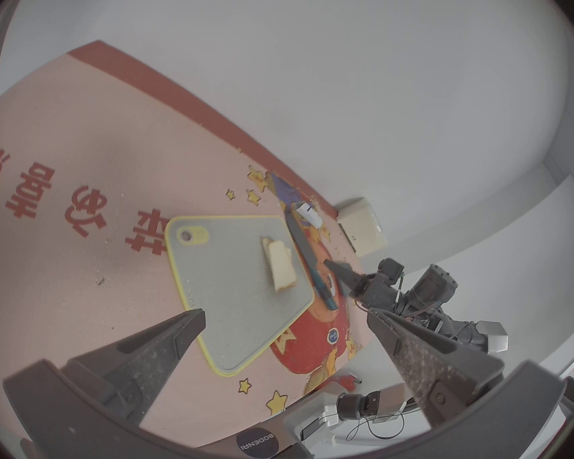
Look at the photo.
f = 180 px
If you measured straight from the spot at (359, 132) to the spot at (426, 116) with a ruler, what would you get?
203 millimetres
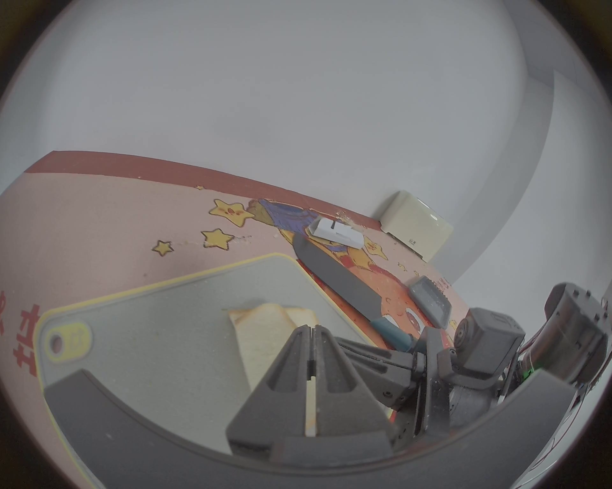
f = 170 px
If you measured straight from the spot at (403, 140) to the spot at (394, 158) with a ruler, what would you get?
76 millimetres
